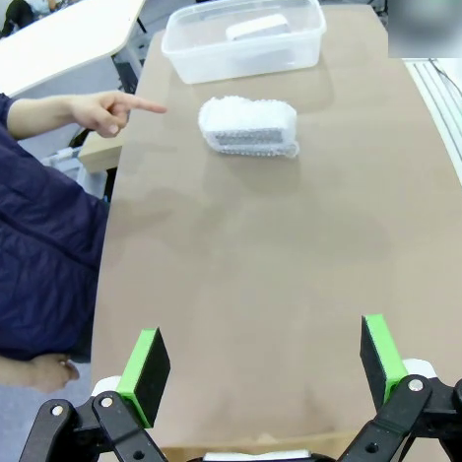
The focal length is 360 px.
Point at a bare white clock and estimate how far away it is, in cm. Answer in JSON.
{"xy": [256, 28], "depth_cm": 66.6}
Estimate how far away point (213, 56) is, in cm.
63.3
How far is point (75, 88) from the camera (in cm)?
233.3
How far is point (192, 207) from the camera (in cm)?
56.9
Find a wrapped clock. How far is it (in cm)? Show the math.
Location: (246, 126)
Edges: (198, 122), (296, 129)
Size in pixels = √((296 - 198)² + (129 - 122)²) = 98 px
Physical size ≈ 15.5 cm
Depth = focal length × physical size / size in pixels = 360 × 15.5 / 98 = 56.9 cm
